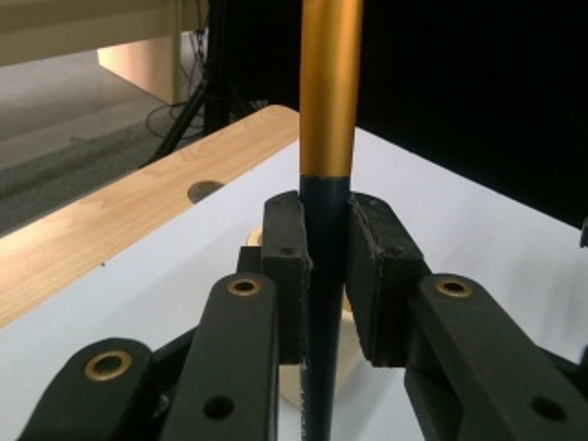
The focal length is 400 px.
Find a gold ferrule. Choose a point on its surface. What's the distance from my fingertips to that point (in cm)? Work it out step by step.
Where the fingertips would meet: pixel (319, 243), depth ~ 11.2 cm
Gold ferrule: pixel (333, 147), depth ~ 9.6 cm
Ahead = object depth - fingertip depth = 9.6 - 11.2 = -1.6 cm
Right of the fingertips ~ 0.2 cm
Down from the fingertips ~ -2.4 cm
Straight-line distance = sqrt(ahead**2 + right**2 + down**2) = sqrt((-1.6)**2 + 0.2**2 + (-2.4)**2) = 2.9 cm
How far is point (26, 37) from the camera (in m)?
1.246
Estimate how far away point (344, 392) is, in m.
0.279
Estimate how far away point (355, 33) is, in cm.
9.0
